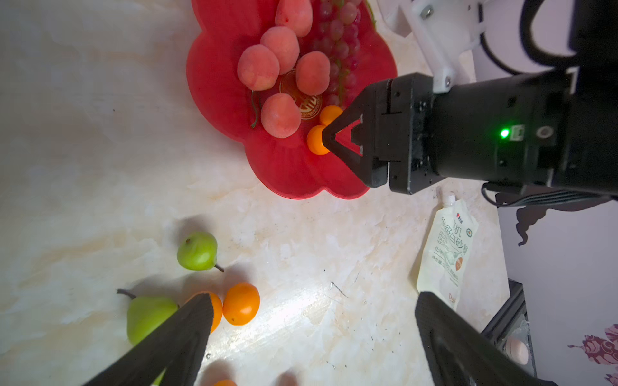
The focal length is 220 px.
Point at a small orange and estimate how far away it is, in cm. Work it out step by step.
Position in the image: (241, 303)
Endpoints: (224, 298), (257, 309)
Size in pixels = √((257 - 224)² + (309 - 298)²) = 35 px
Physical size ≈ 3.1 cm
Distance = focal length · physical size / size in pixels = 220 · 3.1 / 35 = 19.5 cm
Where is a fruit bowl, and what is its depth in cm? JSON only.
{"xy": [297, 173], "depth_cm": 22.8}
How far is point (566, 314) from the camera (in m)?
0.53
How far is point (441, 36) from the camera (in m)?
0.14
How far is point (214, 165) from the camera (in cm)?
21.3
